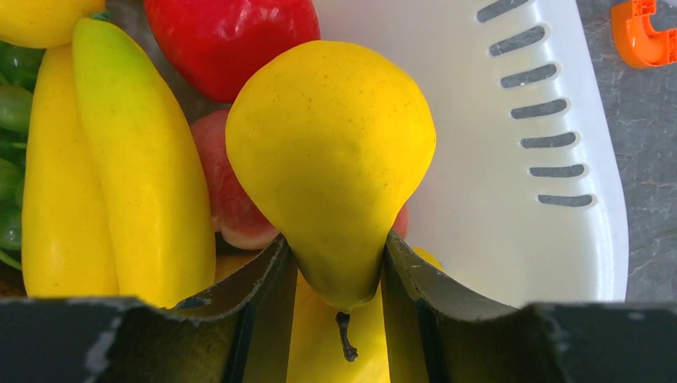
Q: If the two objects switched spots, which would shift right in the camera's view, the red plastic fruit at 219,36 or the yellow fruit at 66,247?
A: the yellow fruit
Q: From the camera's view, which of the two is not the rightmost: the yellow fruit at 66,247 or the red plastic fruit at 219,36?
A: the yellow fruit
